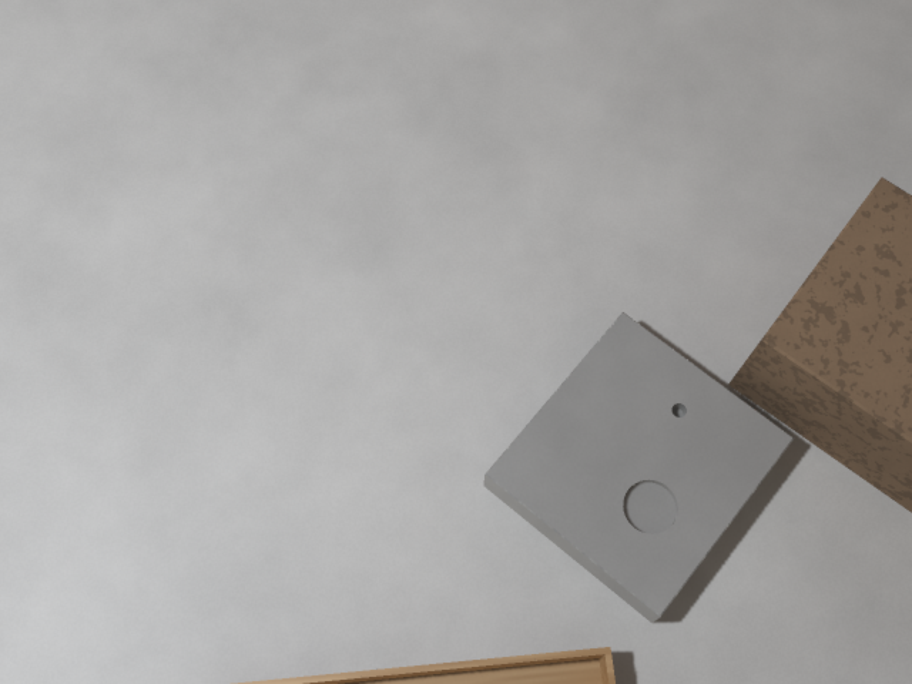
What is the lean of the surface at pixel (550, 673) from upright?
approx. 90 deg
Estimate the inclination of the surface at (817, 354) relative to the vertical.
approx. 90 deg
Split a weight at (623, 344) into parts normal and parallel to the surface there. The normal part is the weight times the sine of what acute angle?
approx. 90 deg
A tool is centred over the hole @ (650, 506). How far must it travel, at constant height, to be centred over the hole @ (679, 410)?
approx. 4 centimeters
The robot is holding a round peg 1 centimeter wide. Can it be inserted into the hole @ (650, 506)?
yes
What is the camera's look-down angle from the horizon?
approx. 69 deg
